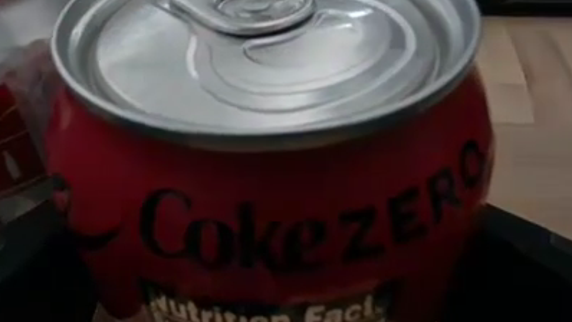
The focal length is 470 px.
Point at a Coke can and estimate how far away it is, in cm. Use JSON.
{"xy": [269, 138], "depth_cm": 5.4}
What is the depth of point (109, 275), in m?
0.070
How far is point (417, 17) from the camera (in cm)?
7.1
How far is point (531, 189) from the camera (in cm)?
19.1
